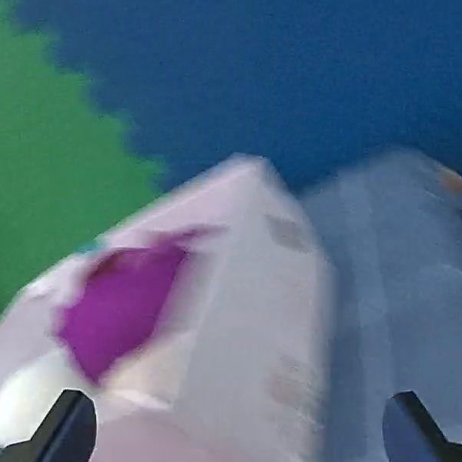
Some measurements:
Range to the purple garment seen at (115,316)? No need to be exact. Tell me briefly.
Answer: It's 321 mm away.
